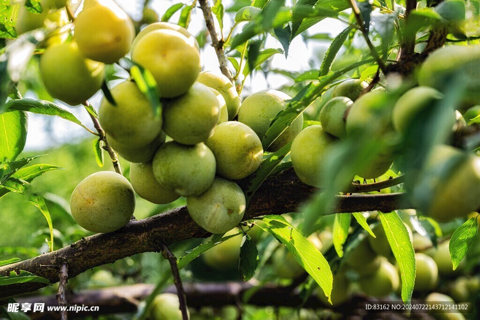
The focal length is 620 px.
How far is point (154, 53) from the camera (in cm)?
38.0
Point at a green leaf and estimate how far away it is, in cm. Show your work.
Pixel: (401, 251)
Edges: (391, 212), (411, 300)
Size in pixels = sqrt((411 - 391)^2 + (300 - 212)^2) = 90 px
Physical size ≈ 7.3 cm
Distance = focal length * physical size / size in pixels = 620 * 7.3 / 90 = 50.3 cm
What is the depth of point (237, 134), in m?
0.424
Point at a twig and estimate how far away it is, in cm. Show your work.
Pixel: (105, 142)
Edges: (85, 101), (121, 173)
Size in pixels = sqrt((121 - 85)^2 + (173 - 101)^2) = 80 px
Physical size ≈ 6.4 cm
Distance = focal length * physical size / size in pixels = 620 * 6.4 / 80 = 49.6 cm
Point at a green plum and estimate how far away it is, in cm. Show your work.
Pixel: (129, 116)
Edges: (111, 89), (147, 144)
Size in pixels = sqrt((147 - 111)^2 + (144 - 89)^2) = 66 px
Physical size ≈ 4.1 cm
Distance = focal length * physical size / size in pixels = 620 * 4.1 / 66 = 38.5 cm
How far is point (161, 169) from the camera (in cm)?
40.3
